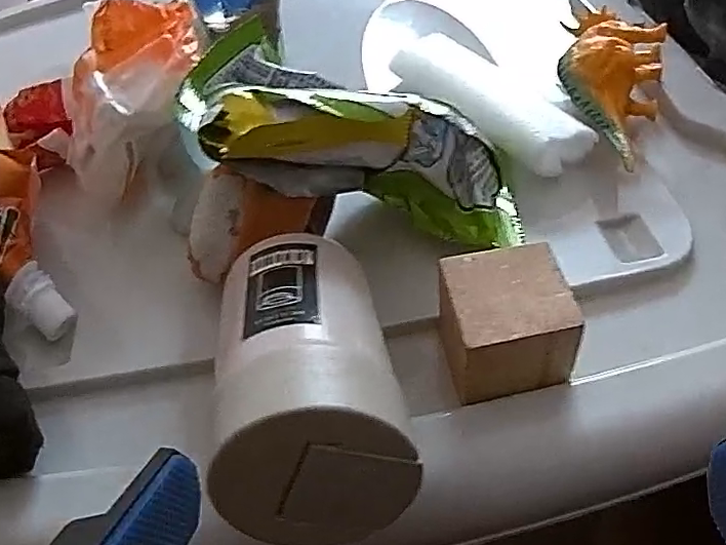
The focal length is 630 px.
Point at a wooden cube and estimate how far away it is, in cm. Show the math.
Position in the image: (509, 323)
Edge pixels: (496, 249), (524, 392)
Span in the image = √((524 - 496)² + (392 - 249)²) = 146 px
Physical span ≈ 4.6 cm
Distance from the camera = focal length · physical span / span in the image = 630 · 4.6 / 146 = 19.8 cm
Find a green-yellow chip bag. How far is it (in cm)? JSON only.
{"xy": [367, 149], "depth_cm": 20.7}
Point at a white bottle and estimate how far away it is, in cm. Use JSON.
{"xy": [304, 374], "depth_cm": 13.3}
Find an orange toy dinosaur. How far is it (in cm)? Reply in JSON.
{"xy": [611, 76], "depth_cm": 28.1}
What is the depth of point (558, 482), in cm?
18.6
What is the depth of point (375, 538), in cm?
17.6
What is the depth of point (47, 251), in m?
0.24
